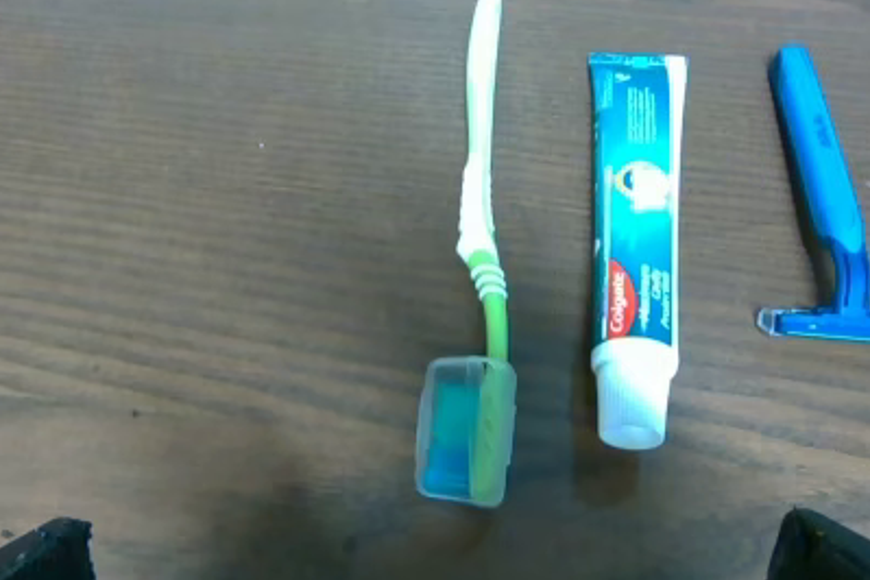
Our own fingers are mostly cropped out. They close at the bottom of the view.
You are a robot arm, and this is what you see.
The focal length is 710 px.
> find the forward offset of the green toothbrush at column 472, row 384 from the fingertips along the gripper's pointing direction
About 8.3 centimetres.
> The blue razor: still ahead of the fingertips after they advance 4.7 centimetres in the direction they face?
Yes.
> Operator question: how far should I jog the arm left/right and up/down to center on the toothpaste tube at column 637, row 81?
7.3 centimetres right, 3.5 centimetres up.
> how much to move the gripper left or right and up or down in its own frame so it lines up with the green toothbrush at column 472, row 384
1.5 centimetres right, 2.7 centimetres down.
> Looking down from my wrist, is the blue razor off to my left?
No.
